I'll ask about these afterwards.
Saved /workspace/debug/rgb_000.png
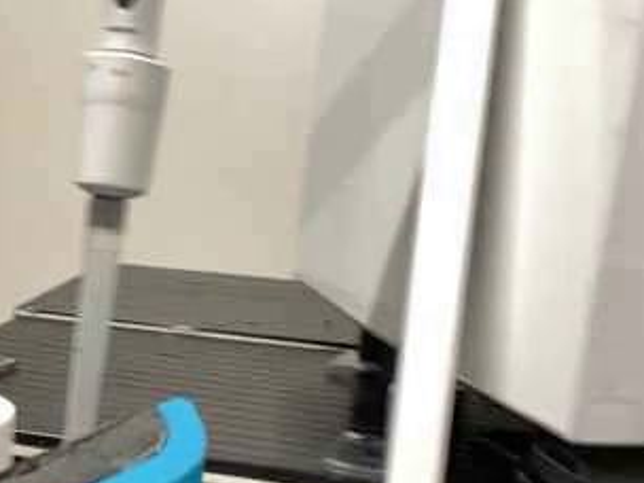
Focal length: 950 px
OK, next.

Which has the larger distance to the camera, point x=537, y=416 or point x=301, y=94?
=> It would be point x=301, y=94.
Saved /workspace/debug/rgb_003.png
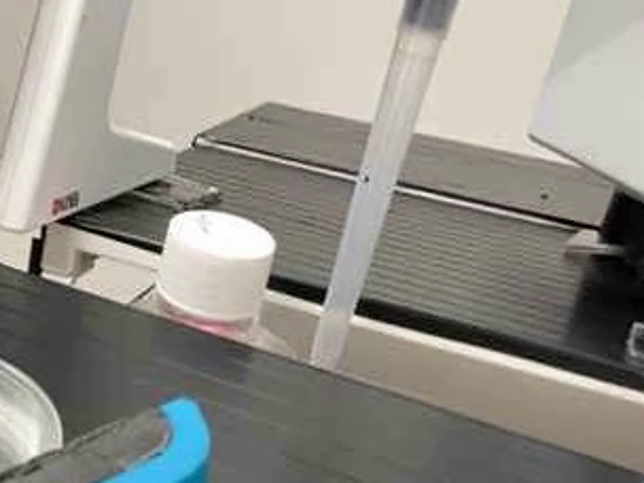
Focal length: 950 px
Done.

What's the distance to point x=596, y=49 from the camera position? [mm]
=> Looks like 507 millimeters.
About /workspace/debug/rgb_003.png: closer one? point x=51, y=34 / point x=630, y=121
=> Point x=51, y=34, by the look of it.
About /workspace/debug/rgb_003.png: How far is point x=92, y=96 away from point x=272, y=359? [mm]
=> I'd say 140 millimeters.
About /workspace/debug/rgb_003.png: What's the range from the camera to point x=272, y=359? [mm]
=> Roughly 291 millimeters.
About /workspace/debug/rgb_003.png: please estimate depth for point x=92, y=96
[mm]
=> Maybe 366 millimeters.
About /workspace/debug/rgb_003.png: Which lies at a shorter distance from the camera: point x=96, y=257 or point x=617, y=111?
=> The nearer one is point x=96, y=257.
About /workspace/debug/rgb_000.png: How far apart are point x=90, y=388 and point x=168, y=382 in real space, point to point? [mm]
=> It's about 146 millimeters.
